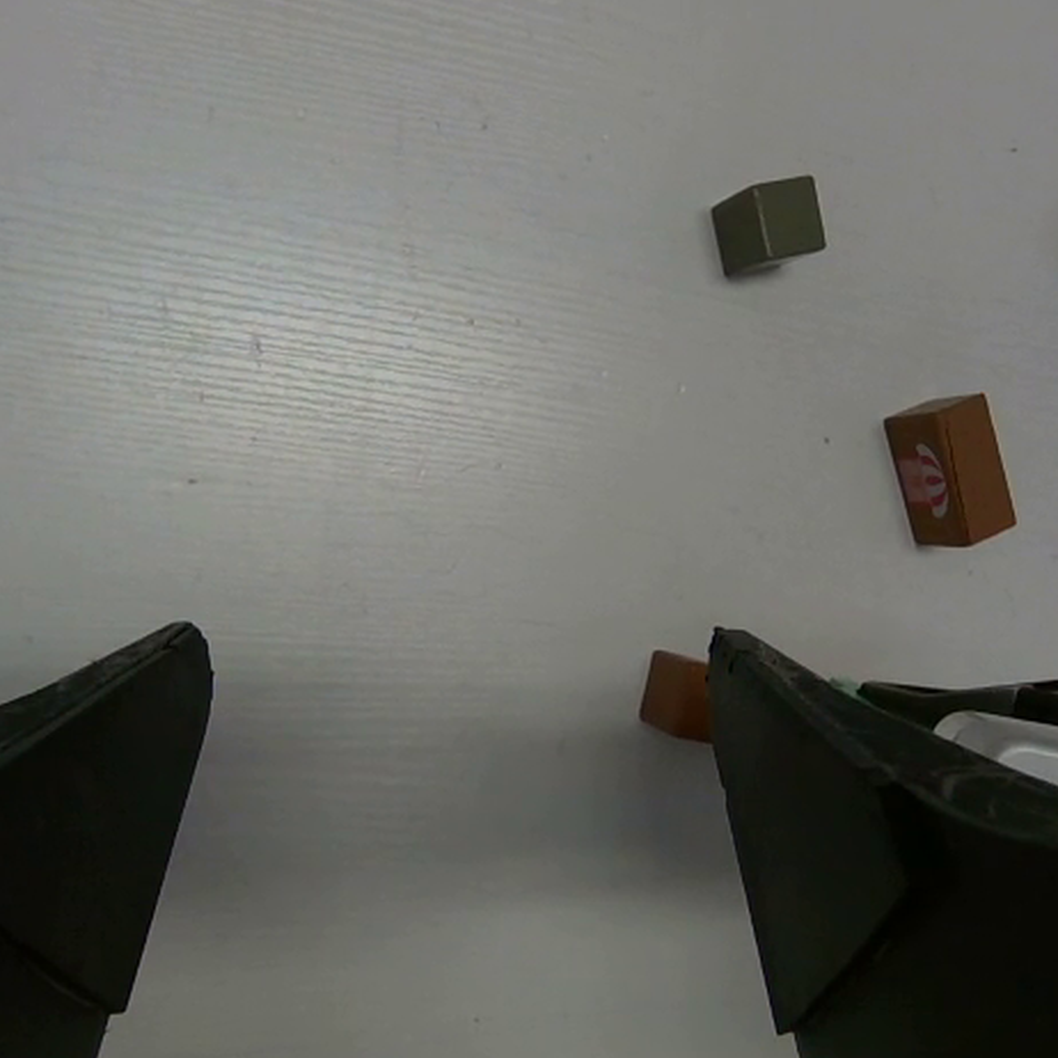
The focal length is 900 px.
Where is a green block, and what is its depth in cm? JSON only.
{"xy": [770, 223], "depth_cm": 33.9}
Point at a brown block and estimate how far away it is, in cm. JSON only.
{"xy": [674, 704], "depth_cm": 34.4}
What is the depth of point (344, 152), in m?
0.320
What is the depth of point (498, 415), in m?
0.342
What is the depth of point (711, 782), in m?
0.377
